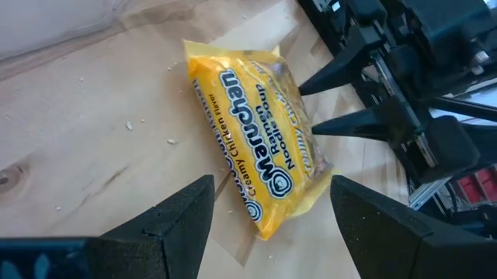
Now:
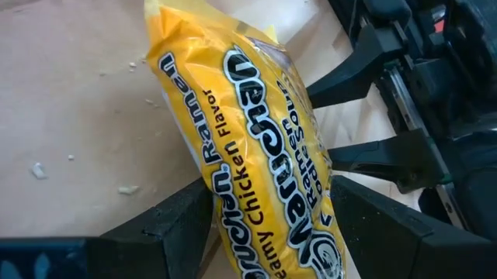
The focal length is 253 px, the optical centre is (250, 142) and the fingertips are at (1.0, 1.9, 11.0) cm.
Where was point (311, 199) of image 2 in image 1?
[273, 150]
